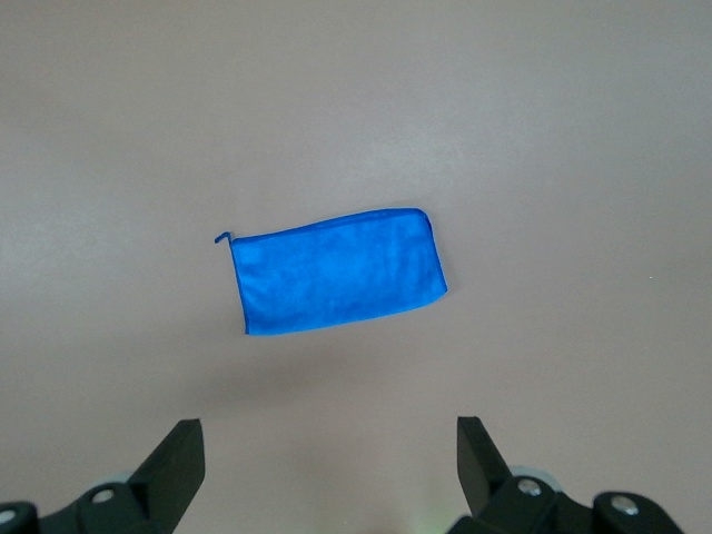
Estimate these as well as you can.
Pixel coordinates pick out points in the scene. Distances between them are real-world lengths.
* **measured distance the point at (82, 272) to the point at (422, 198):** 51 centimetres
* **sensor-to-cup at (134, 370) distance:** Not visible
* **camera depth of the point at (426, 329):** 64 centimetres
